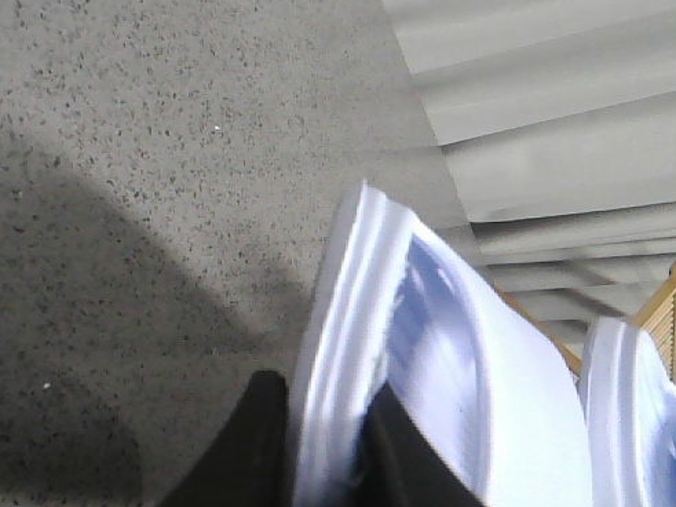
Query: The point at <355, 273>: more than 74 millimetres from the lens or not?
Result: yes
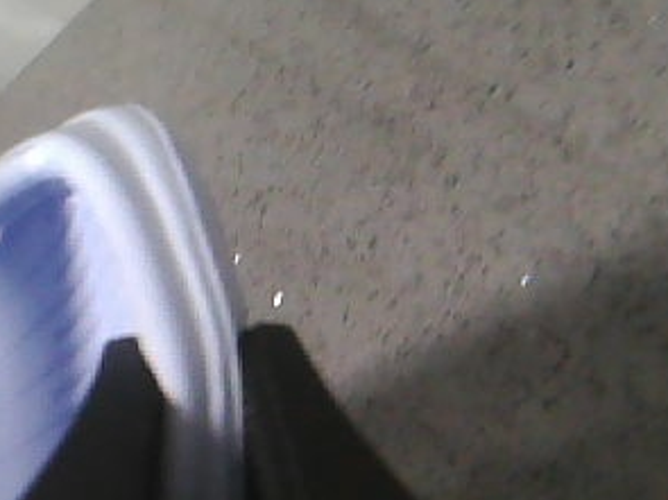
Query: The point at <651, 164>: more than 500 millimetres from the lens or not?
Result: no
